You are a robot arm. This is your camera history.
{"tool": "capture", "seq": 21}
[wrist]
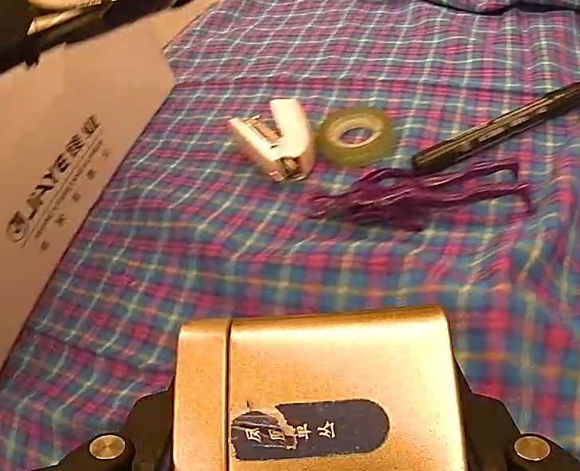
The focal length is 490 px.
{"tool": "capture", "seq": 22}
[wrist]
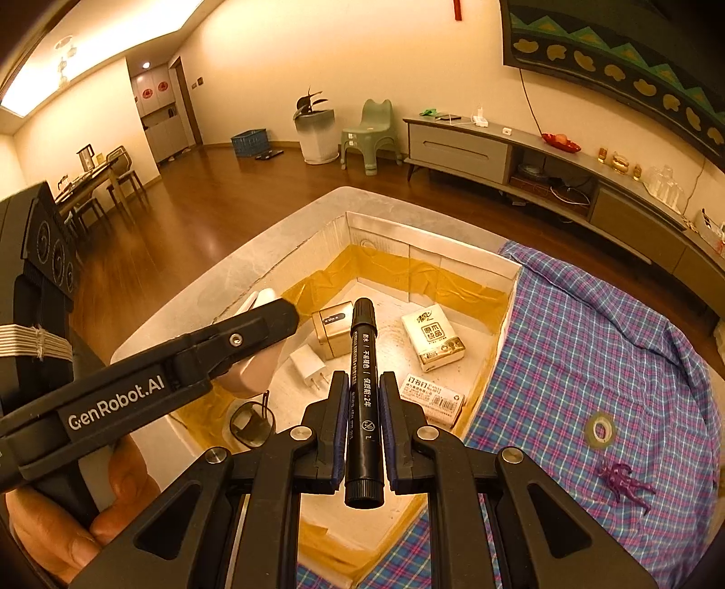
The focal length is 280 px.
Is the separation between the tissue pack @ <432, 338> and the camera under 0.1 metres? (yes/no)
no
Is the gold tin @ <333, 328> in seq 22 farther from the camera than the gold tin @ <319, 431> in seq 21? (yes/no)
yes
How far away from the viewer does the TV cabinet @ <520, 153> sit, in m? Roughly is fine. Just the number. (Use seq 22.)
1.22
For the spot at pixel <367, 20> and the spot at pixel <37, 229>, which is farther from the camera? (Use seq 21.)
spot at pixel <367, 20>
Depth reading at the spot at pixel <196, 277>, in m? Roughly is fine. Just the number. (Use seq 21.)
0.27
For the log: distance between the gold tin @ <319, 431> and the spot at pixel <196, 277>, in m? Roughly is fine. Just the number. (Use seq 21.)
0.20
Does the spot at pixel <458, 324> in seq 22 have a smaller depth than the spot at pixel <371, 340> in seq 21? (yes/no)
no
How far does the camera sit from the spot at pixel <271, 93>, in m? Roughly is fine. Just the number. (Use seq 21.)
0.36
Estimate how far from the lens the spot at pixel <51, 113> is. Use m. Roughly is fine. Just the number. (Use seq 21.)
0.28
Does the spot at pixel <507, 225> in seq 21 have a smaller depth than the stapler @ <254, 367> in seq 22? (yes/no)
no
